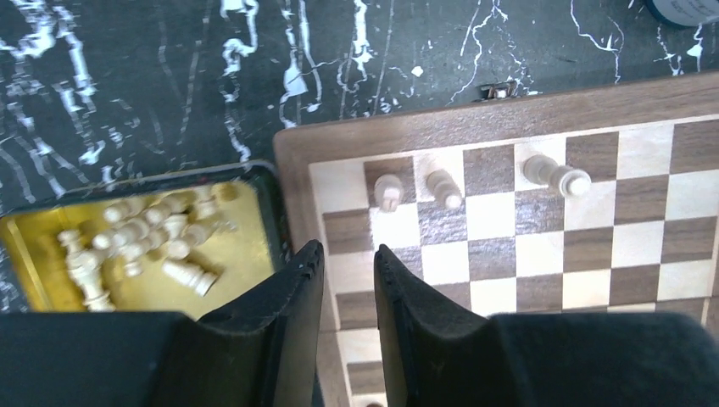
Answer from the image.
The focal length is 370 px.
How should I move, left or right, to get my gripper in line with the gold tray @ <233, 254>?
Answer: Left.
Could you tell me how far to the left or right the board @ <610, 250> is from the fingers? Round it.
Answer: 17 cm to the right.
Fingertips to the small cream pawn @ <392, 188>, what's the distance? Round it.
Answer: Around 6 cm.
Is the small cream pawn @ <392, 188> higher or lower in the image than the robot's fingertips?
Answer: Higher.
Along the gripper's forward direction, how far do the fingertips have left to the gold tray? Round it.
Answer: Around 7 cm.
